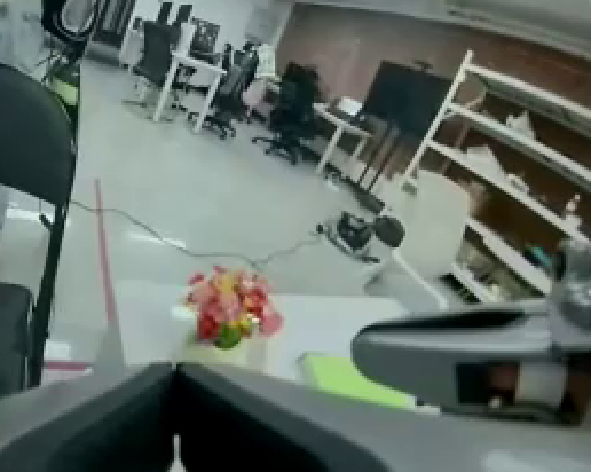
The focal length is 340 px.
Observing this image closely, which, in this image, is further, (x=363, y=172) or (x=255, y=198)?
(x=363, y=172)

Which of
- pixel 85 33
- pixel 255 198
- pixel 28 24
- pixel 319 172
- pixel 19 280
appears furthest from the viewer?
pixel 319 172

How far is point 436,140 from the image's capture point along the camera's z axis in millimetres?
4052

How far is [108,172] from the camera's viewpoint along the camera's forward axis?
184.9 centimetres

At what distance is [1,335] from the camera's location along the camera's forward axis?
411 mm

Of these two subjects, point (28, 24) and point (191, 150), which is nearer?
point (28, 24)

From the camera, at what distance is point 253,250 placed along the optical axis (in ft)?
6.529

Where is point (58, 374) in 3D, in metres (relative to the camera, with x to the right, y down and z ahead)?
(-0.620, 0.413, 0.782)

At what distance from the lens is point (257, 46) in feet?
11.488

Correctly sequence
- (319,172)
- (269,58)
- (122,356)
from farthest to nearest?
1. (319,172)
2. (269,58)
3. (122,356)

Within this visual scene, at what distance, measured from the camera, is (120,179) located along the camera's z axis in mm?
1847

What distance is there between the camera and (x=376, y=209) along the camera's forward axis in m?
4.318

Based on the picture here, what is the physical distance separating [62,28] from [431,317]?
1.022 meters

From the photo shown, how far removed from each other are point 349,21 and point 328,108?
1.792 metres

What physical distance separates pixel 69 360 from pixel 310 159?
179.81 inches

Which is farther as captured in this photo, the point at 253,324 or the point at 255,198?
the point at 255,198

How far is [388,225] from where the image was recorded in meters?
3.510

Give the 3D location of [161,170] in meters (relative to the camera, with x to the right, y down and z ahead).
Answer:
(-0.924, -0.459, 2.280)

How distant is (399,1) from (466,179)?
9.354 ft

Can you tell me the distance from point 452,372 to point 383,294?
1330 millimetres

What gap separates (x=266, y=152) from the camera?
4.264 metres

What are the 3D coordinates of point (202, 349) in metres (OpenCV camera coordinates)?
(-0.141, 0.187, 0.542)

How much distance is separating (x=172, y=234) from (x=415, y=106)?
10.976 ft
